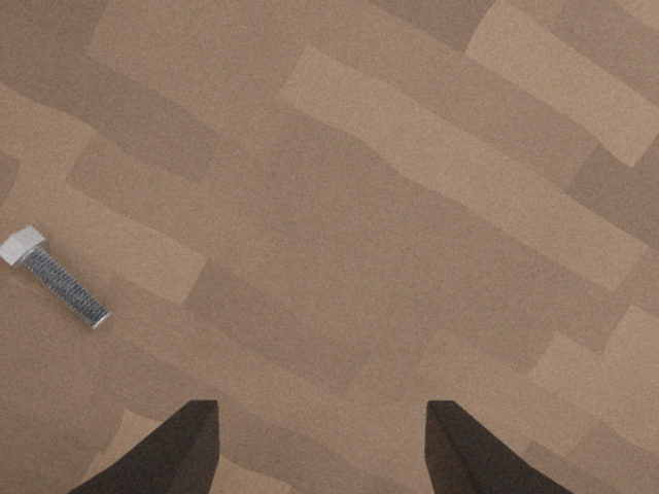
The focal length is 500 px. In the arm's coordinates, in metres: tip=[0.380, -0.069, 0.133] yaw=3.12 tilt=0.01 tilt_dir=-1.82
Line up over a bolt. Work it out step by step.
Bolt: pixel (51, 274)
Spot straight below the gripper: (322, 343)
Gap right in the picture ~ -0.087 m
Gap up in the picture ~ 0.026 m
Picture right, in the arm's axes = (cos(yaw), sin(yaw)) = (cos(3.12), sin(3.12)) = (-1.000, 0.022)
Picture up, in the arm's axes = (-sin(yaw), cos(yaw)) = (-0.022, -1.000)
Move = gap right * picture right + gap up * picture up = -0.087 * (-1.000, 0.022) + 0.026 * (-0.022, -1.000) = (0.086, -0.028) m
Target = tip + move = (0.380, -0.069) + (0.086, -0.028) = (0.466, -0.097) m
Distance to move = sqrt(0.086**2 + (-0.028)**2) = 0.090 m
Lined up before the move (within 0.02 m)? 0.090 >= 0.02, so no
